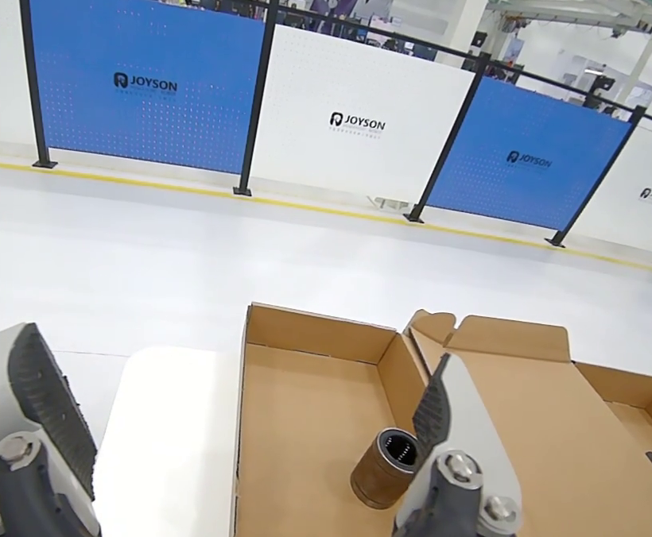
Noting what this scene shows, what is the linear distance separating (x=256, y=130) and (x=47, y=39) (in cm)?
134.0

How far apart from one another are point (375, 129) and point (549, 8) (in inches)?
359.34

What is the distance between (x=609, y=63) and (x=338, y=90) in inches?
356.76

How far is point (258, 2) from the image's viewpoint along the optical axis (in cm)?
239.5

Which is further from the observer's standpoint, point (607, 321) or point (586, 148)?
point (586, 148)

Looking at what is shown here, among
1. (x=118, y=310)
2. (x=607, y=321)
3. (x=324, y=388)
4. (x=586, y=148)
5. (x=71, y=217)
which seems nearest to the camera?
(x=324, y=388)

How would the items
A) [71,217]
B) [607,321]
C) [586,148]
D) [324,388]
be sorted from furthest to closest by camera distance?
1. [586,148]
2. [607,321]
3. [71,217]
4. [324,388]

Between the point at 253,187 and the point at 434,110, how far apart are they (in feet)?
4.31

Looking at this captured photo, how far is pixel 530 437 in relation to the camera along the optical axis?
46.3 cm

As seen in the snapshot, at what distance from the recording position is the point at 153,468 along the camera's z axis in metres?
0.31

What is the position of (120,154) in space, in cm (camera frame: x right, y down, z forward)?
(-136.9, -79.1, 247.3)

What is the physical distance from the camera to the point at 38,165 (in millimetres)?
2254

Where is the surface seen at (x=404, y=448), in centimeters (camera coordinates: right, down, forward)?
(7.8, 17.3, 36.8)

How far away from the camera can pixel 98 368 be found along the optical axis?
3.783 ft

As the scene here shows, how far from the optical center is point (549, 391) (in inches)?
21.60

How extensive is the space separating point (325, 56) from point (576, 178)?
215.8 centimetres

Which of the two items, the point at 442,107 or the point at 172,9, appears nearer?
the point at 172,9

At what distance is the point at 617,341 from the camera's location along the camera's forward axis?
2.53 metres

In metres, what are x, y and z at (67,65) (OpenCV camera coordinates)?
(-1.509, -1.234, 2.147)

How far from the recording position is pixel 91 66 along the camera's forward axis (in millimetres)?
2191

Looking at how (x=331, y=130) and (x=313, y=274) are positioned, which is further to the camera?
(x=331, y=130)

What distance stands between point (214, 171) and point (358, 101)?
1051 mm

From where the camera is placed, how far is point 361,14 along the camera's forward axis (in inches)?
364.06
